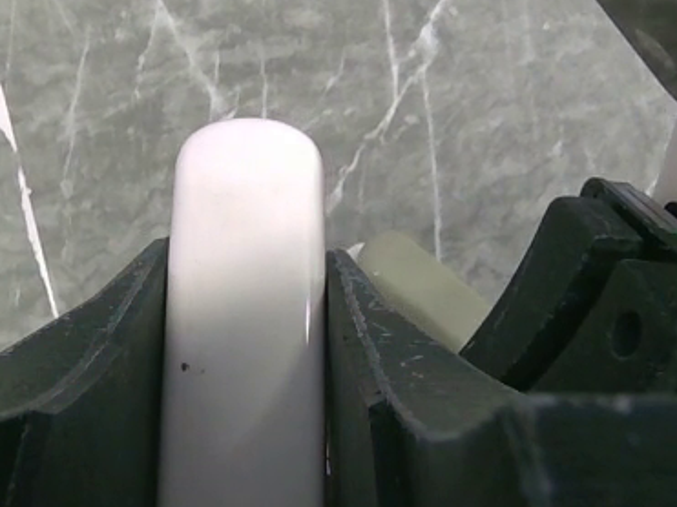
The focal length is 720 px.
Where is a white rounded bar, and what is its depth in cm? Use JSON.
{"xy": [241, 447], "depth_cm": 11.4}
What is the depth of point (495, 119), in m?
0.405
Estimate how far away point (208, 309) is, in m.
0.120
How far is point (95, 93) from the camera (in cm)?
29.9
